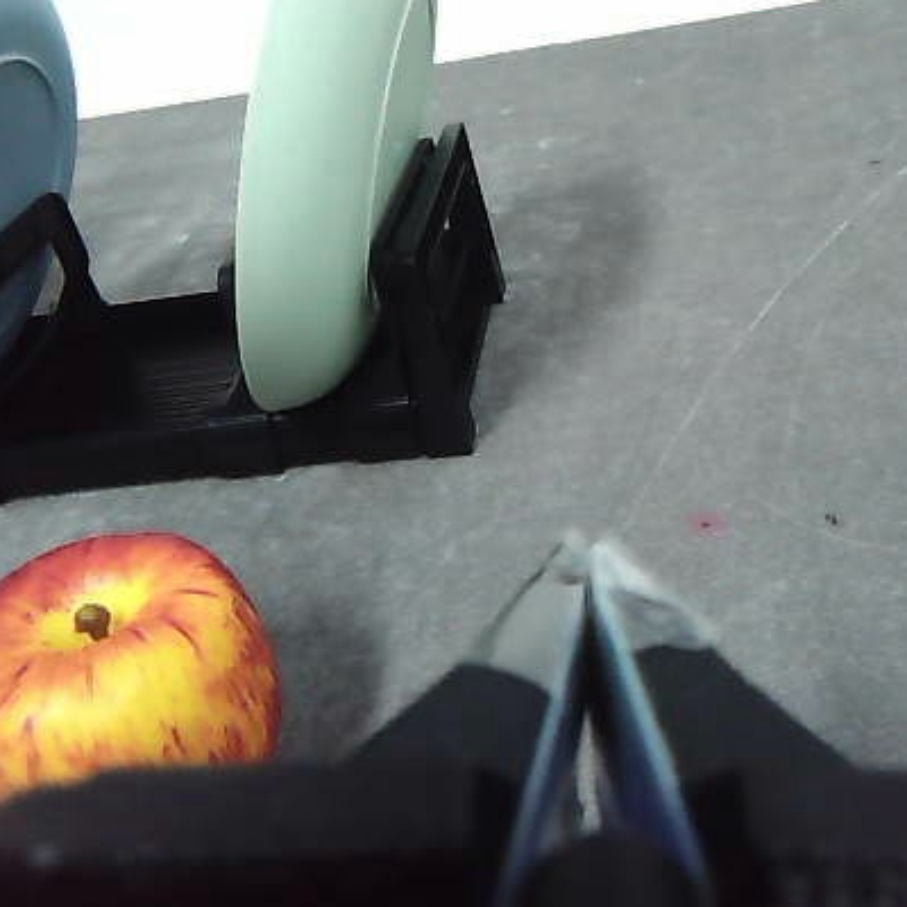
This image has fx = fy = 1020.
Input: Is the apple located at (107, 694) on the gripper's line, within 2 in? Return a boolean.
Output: False
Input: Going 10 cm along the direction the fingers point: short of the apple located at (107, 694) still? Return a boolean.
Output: False
